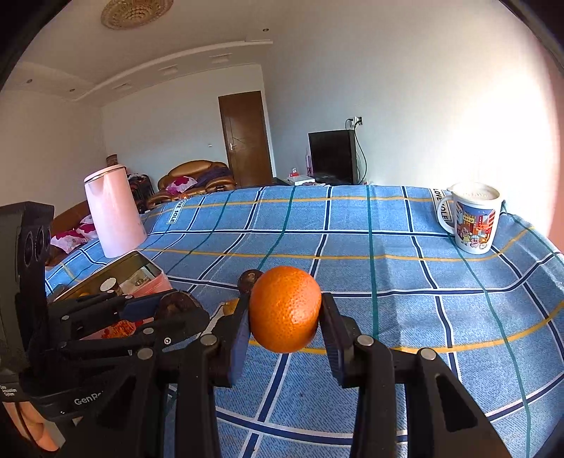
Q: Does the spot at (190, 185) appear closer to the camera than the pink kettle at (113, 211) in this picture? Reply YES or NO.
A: NO
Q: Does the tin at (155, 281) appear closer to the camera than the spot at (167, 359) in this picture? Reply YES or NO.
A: NO
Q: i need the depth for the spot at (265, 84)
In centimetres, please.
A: 352.3 centimetres
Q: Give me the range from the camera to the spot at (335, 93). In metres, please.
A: 1.626 metres
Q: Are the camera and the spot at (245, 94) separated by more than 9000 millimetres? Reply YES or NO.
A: NO
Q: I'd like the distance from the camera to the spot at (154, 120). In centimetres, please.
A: 324.2 centimetres
